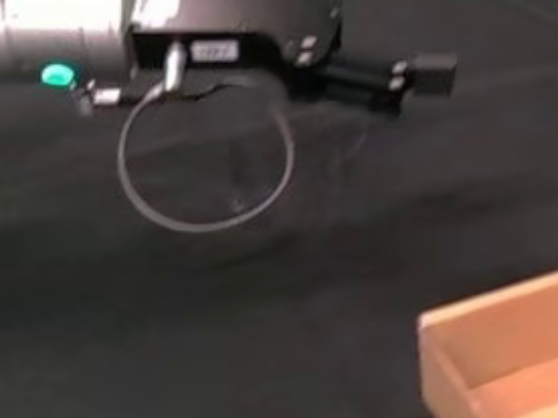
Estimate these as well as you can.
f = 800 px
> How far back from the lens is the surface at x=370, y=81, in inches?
13.7
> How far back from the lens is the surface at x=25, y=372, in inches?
14.1
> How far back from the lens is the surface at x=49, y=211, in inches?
18.6
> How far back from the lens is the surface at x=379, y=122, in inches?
20.4
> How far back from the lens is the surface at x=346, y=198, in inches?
17.5
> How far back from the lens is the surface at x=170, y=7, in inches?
14.6
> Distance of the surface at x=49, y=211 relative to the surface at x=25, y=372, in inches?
5.4
